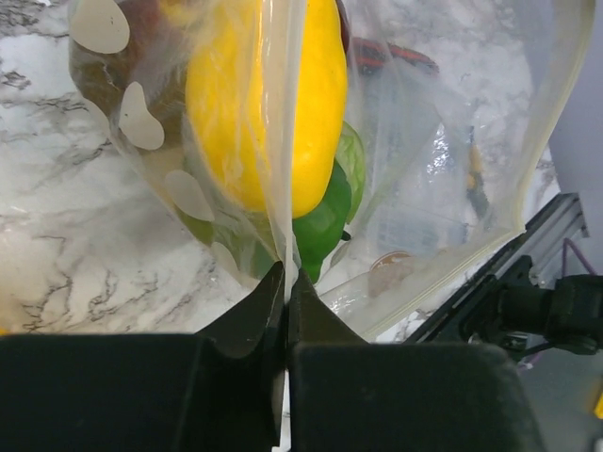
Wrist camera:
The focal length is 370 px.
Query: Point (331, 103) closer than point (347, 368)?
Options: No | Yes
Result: No
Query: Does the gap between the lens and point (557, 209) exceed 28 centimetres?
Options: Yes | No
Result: Yes
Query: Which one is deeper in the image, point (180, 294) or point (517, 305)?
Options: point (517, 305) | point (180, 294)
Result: point (517, 305)
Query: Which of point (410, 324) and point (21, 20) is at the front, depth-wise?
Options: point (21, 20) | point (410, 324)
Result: point (21, 20)
